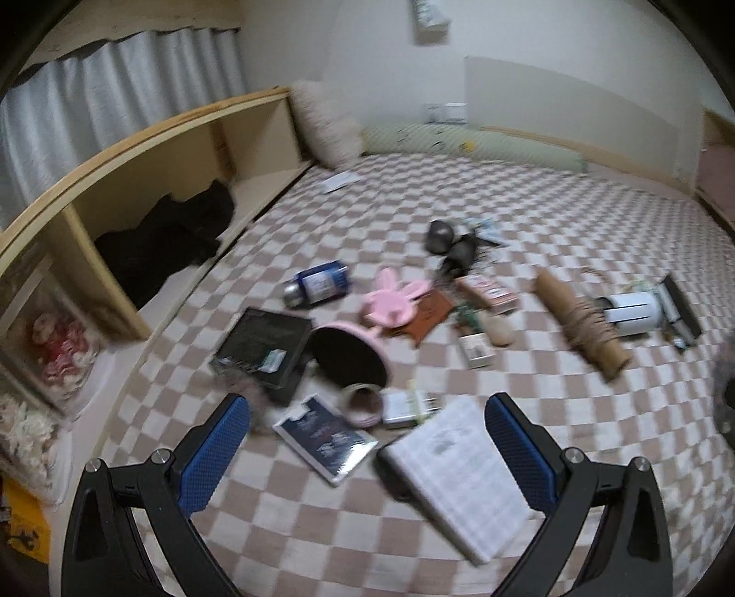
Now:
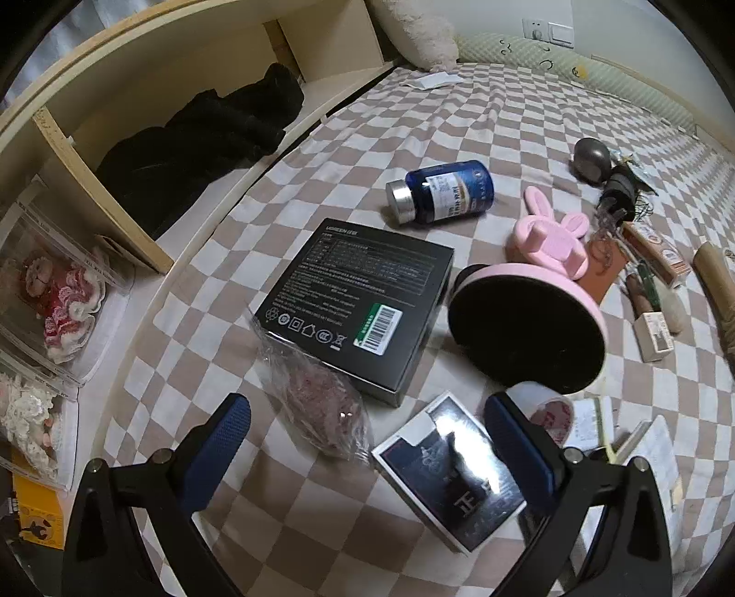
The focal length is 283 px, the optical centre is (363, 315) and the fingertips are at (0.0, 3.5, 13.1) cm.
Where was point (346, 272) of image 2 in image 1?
[257, 335]
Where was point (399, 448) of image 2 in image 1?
[287, 423]
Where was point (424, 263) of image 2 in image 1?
[296, 328]
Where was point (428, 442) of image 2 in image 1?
[302, 418]
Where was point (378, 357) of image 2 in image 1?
[270, 374]
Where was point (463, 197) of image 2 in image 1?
[329, 286]
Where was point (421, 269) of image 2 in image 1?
[294, 331]
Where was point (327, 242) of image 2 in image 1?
[247, 320]
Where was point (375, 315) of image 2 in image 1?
[270, 355]
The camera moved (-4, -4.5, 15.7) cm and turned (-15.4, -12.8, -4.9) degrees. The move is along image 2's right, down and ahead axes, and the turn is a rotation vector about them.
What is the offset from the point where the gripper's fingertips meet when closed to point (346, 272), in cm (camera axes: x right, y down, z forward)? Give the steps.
Same point in image 1: (257, 335)
Lens distortion: too large to triangulate
Estimated depth ~ 17.4 cm
Right of the camera = (x - centre x) * depth / focal length = (346 - 363) * 17.4 / 283 = -1.0 cm
Down from the camera = (y - centre y) * depth / focal length = (272 - 315) * 17.4 / 283 = -2.6 cm
From the fingertips = (right, down, depth) - fingertips = (-1.0, -2.6, 17.4) - (0.0, 3.5, 13.1) = (-1.0, -6.1, 4.3) cm
Is that point where the fingertips would close? no
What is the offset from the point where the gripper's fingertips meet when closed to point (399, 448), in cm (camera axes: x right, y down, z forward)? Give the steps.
Same point in image 1: (287, 423)
Lens distortion: small
With the camera's turn undone = (287, 423) rotated by (15.4, 12.8, 4.9) degrees = (350, 336)
Parallax in y = 336 - 448 = -112 px
Pixels from centre = 336 - 315 = 21 px
Depth = (focal length * move down - pixels from centre * move ahead) / parallax = (283 * (-4.5) - 21 * 15.7) / (-112) = (-1273.5 - 329.7) / (-112) = -1603.2 / (-112) = 14.3 cm
Right of the camera ~ 2.0 cm
Down from the camera ~ 7.3 cm
From the fingertips = (right, down, depth) - fingertips = (2.0, 7.3, 14.3) - (0.0, 3.5, 13.1) = (2.0, 3.8, 1.2) cm
Is that point where the fingertips would close? no
